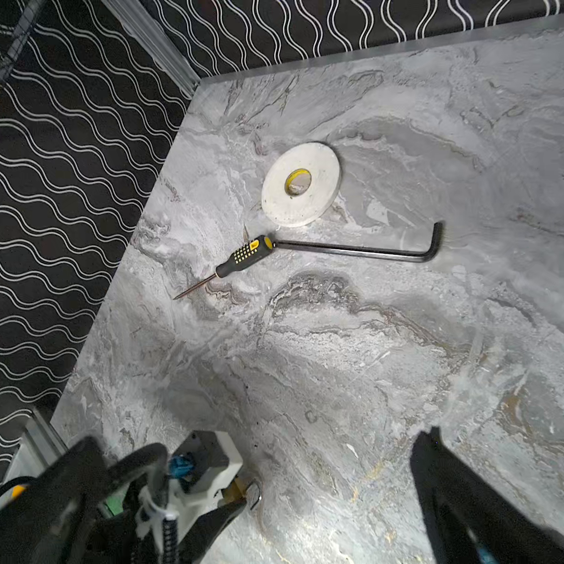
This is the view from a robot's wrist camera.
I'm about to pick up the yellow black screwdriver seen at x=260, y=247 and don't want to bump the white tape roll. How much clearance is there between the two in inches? 1.0
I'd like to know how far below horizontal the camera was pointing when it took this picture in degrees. 57
